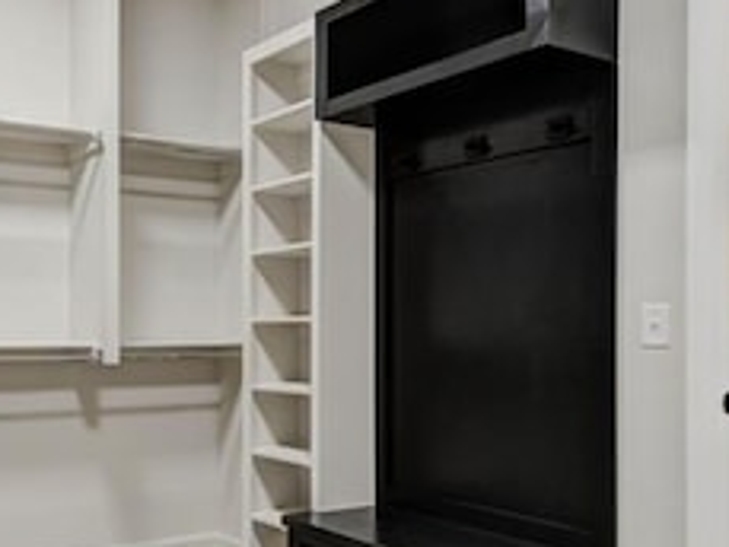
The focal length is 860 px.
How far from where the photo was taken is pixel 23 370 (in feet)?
11.7

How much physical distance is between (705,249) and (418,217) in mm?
1020

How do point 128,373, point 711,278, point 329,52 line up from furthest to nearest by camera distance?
point 128,373
point 329,52
point 711,278

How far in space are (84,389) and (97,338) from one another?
38cm

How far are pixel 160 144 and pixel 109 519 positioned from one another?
174cm

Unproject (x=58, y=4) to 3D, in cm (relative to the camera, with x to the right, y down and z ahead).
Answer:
(-138, -122, 378)

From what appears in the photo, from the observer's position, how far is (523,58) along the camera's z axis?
2870 millimetres

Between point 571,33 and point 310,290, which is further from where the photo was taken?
point 310,290

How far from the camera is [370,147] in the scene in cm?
356

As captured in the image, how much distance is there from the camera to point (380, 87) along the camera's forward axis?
10.0 feet

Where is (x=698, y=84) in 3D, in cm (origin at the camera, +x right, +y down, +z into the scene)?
(81, -48, 268)

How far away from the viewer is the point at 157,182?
4085 mm

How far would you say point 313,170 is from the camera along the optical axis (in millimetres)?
3451

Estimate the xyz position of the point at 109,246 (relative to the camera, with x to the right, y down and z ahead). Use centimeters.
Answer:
(-106, -12, 348)

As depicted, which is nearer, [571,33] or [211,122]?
[571,33]

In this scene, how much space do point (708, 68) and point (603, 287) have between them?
628 millimetres

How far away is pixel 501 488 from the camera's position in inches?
120

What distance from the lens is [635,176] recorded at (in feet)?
9.23

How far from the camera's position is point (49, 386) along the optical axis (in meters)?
3.64

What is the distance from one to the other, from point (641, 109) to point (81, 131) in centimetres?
202

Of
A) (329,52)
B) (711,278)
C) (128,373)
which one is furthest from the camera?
(128,373)

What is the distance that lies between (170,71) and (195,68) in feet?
0.49

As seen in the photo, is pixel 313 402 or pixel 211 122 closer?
pixel 313 402
